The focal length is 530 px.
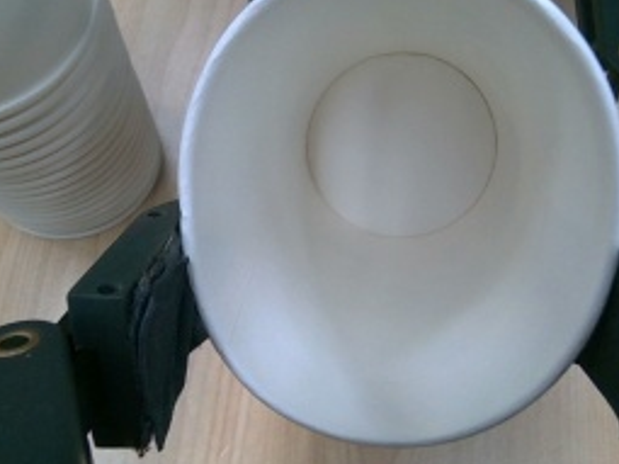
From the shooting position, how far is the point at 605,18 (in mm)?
105

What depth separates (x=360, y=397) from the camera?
0.091 meters

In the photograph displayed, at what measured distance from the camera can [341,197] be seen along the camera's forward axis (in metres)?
0.128

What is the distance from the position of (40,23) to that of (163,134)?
0.112 m

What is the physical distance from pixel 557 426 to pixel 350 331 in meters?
0.151

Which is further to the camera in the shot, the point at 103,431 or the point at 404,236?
the point at 404,236

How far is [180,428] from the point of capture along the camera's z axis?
7.66 inches

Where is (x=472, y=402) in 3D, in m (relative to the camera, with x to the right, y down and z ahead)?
(0.027, 0.028, 0.087)

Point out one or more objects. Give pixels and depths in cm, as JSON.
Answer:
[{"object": "cup", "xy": [401, 178], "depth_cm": 12.4}]

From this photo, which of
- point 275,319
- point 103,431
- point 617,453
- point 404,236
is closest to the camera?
point 103,431

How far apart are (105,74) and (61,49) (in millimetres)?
22

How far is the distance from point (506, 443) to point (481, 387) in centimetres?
13.7

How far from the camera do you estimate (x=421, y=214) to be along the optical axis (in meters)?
0.128

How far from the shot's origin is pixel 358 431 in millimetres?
87

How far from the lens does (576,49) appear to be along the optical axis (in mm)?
72

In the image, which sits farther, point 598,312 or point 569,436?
point 569,436

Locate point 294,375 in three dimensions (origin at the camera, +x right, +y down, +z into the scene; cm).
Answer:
(-0.2, 2.5, 9.1)

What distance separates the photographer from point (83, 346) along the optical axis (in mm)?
71
